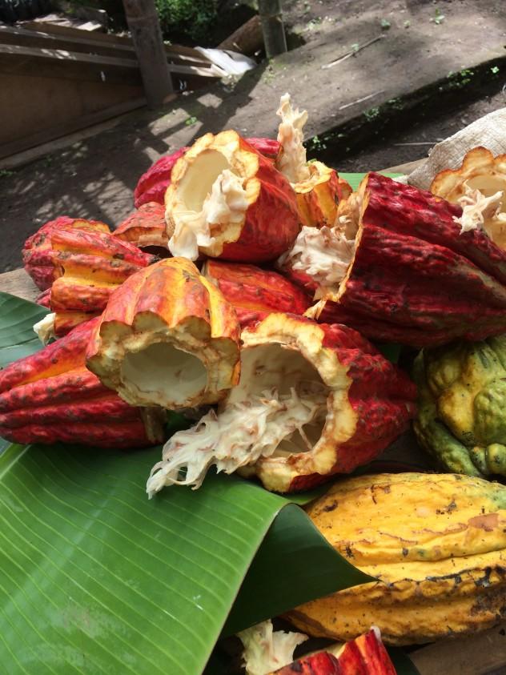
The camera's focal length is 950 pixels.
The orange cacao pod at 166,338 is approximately nine centimetres in width.
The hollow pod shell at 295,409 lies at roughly sixty-four centimetres from the camera.
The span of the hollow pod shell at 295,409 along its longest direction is seventeen centimetres.
